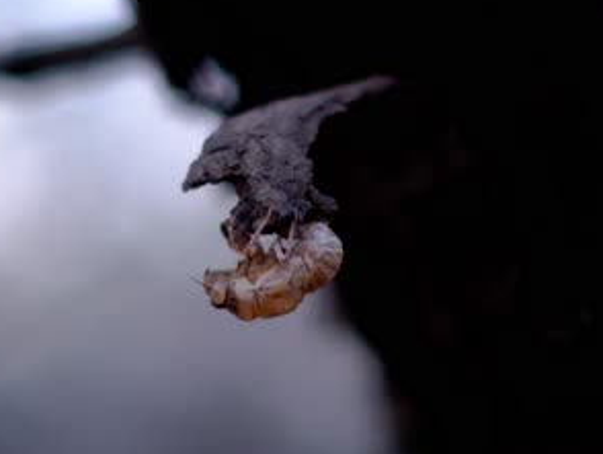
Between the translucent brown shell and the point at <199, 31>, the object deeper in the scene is the point at <199, 31>.
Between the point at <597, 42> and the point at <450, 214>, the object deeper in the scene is the point at <450, 214>.
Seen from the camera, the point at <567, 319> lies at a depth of 33.1 cm.
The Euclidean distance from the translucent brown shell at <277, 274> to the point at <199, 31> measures 11.1 cm.
